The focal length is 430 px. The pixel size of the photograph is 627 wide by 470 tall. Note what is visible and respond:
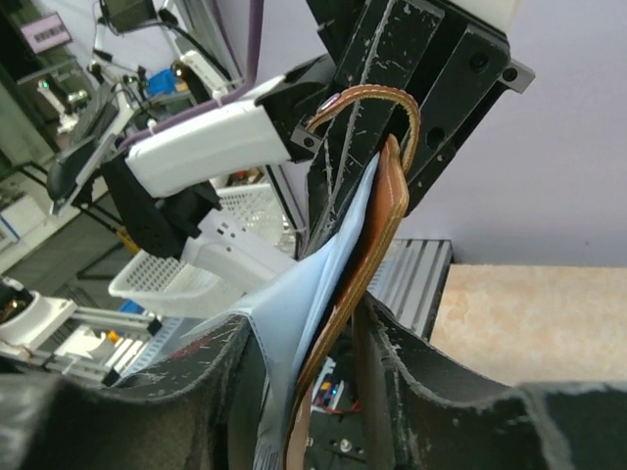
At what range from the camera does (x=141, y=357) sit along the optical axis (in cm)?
78.2

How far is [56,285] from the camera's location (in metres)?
2.994

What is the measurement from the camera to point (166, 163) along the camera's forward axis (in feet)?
1.292

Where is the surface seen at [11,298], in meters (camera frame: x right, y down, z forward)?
(-0.637, 0.133, 0.897)

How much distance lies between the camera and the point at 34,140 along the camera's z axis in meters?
4.282

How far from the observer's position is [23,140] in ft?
14.005

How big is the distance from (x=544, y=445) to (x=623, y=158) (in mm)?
648

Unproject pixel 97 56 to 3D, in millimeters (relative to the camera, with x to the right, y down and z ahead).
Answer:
(-1648, -1365, 3251)

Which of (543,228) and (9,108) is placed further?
(9,108)

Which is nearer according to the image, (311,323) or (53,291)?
(311,323)

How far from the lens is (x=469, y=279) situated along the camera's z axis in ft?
2.196

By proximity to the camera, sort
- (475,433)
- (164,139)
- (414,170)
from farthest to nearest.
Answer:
(164,139), (414,170), (475,433)

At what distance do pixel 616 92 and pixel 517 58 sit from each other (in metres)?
0.122

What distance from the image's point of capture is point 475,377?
7.4cm

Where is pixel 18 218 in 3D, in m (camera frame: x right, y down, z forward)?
(-2.704, -0.148, 3.903)

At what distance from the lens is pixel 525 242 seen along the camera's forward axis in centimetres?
68.2

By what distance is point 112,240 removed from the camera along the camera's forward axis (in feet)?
10.753

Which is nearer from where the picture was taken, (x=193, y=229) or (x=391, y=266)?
(x=193, y=229)

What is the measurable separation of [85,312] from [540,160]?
3.057 feet

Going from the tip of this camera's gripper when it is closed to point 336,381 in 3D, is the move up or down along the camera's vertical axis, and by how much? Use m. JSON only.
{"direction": "down", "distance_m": 0.180}

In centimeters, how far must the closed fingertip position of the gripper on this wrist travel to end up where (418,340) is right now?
5.8

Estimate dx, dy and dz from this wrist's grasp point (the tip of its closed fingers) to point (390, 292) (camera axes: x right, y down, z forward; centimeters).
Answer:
(13.0, 7.4, 55.7)

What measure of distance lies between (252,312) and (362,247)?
3.5 cm

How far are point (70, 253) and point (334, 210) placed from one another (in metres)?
3.734

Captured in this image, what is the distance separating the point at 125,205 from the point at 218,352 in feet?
1.280

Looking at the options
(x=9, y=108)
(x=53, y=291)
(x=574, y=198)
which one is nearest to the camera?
(x=574, y=198)

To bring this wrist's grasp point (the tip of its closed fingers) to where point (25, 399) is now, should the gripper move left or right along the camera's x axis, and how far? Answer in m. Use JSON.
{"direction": "left", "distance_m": 0.021}
